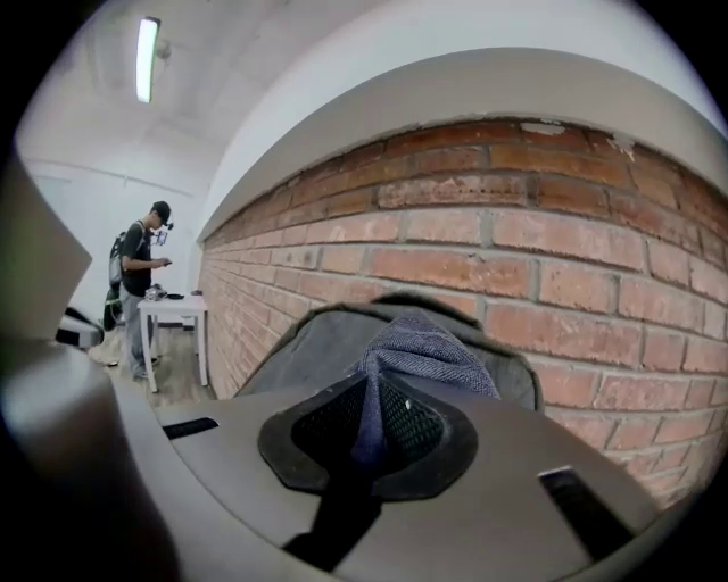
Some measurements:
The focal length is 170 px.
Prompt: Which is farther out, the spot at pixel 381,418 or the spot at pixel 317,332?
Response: the spot at pixel 317,332

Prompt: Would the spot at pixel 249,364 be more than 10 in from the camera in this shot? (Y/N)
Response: Y

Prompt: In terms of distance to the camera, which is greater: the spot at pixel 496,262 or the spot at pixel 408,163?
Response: the spot at pixel 408,163

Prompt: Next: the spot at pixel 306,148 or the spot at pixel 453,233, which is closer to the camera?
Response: the spot at pixel 453,233

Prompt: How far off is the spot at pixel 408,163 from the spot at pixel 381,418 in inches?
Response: 14 in

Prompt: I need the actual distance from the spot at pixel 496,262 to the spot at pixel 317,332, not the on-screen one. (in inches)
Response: 9 in

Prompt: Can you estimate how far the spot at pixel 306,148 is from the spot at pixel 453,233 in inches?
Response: 13 in

